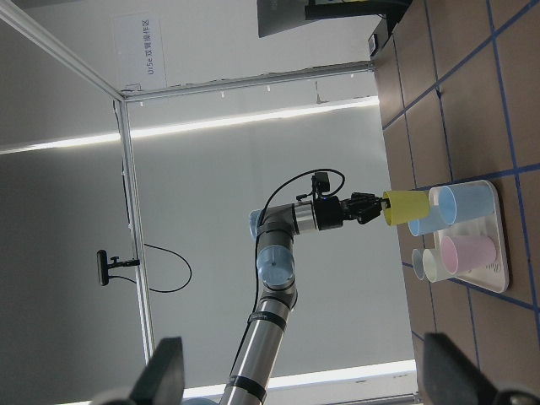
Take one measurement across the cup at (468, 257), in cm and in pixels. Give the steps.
Physical span ≈ 6.7 cm
Edges: (467, 236), (469, 270)
Apparent span = sqrt((469 - 467)^2 + (270 - 236)^2) = 34 px
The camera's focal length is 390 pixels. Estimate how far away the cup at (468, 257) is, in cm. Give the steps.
Distance = focal length * physical span / apparent span = 390 * 6.7 / 34 = 76.9 cm
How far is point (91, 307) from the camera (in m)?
2.648
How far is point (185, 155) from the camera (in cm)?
270.0
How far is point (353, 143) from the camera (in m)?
2.663
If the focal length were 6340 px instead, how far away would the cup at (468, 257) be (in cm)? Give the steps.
Distance = focal length * physical span / apparent span = 6340 * 6.7 / 34 = 1249.4 cm
